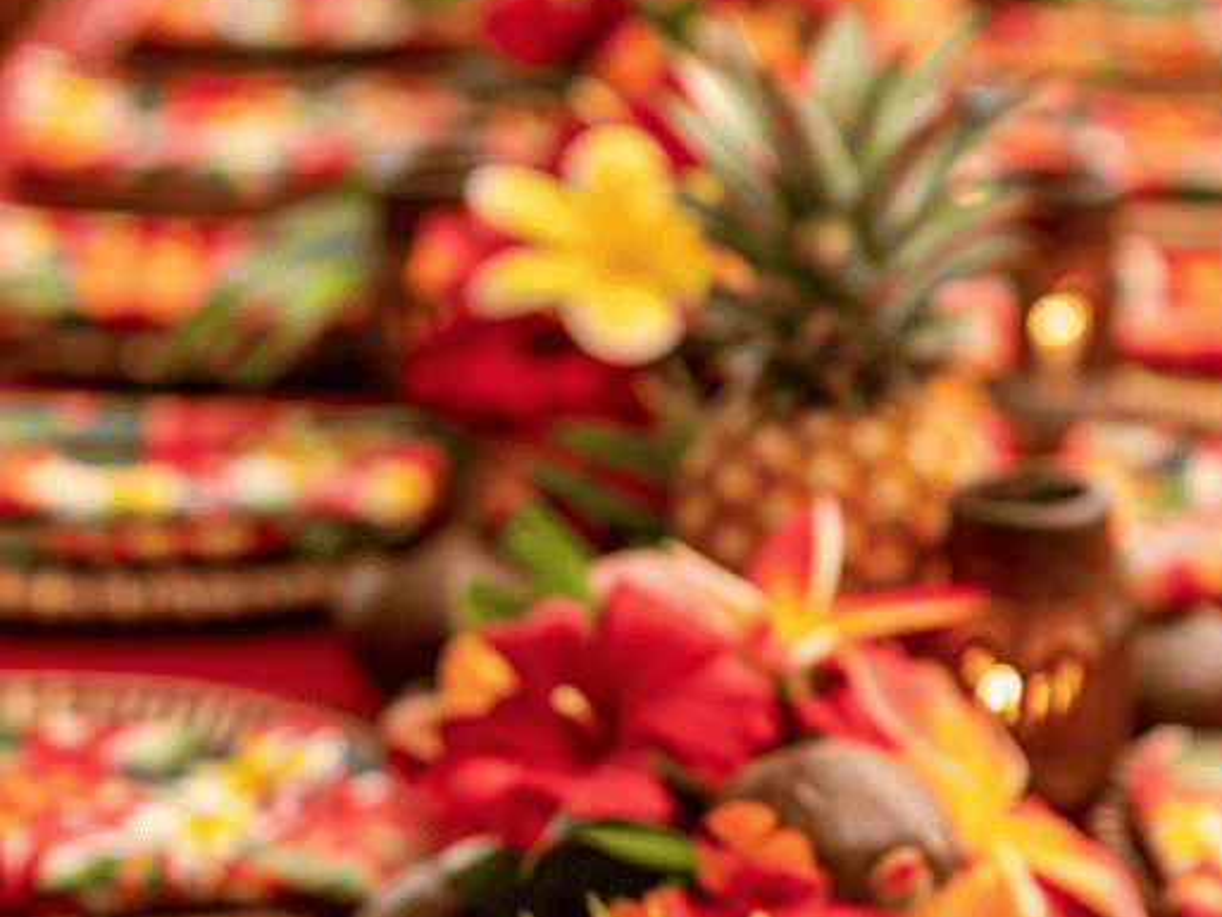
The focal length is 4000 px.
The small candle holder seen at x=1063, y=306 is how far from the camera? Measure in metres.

That's 1.78 m.

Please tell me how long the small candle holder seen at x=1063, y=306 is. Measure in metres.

Probably 0.13 m.

